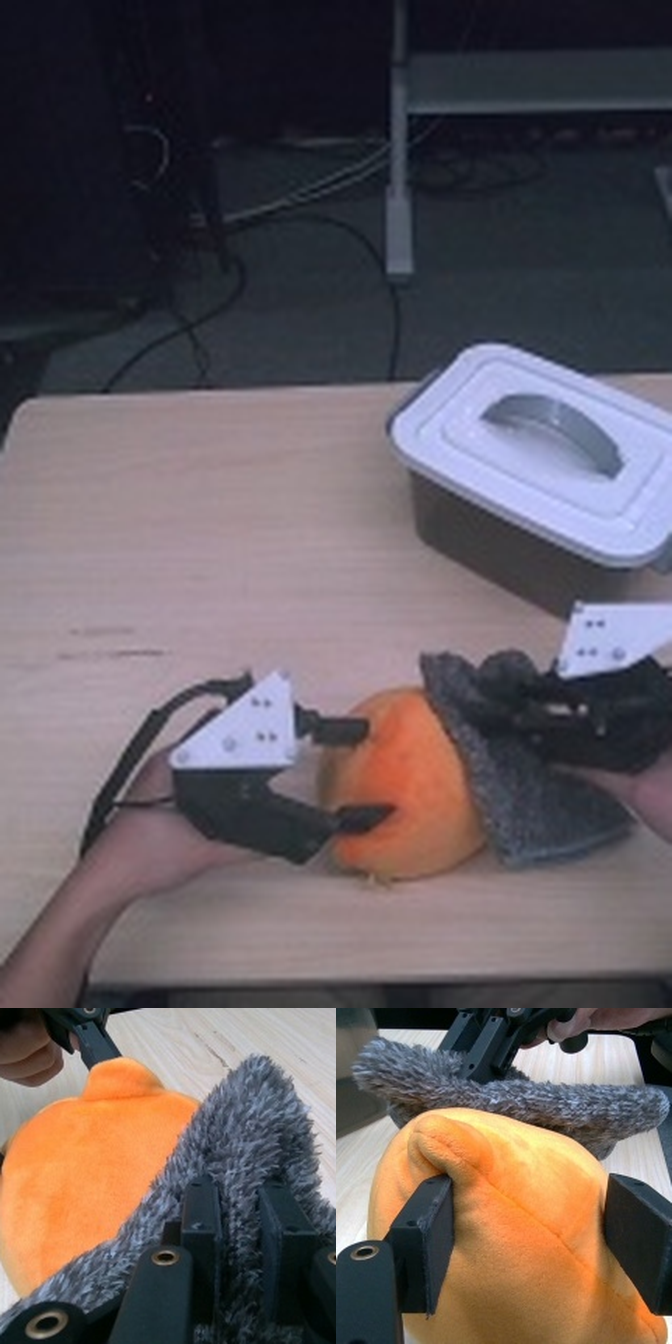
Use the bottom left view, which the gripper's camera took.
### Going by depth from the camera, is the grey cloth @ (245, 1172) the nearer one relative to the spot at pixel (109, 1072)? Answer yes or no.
Yes

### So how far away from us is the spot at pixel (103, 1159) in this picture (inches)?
5.2in

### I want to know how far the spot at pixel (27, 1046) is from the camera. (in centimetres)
19.9cm

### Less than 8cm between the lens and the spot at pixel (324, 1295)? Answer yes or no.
Yes

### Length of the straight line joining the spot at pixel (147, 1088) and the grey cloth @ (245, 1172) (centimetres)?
7.6cm

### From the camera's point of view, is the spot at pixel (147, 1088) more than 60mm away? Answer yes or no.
Yes

